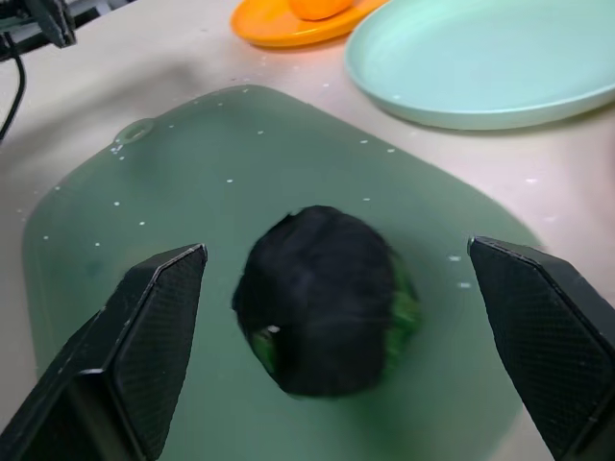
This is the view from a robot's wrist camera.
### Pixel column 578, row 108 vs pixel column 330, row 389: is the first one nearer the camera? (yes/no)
No

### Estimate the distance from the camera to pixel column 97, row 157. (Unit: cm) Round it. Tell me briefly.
Maybe 30 centimeters.

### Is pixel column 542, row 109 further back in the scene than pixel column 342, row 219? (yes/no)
Yes

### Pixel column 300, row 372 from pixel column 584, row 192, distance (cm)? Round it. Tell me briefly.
Estimated: 15 centimeters.

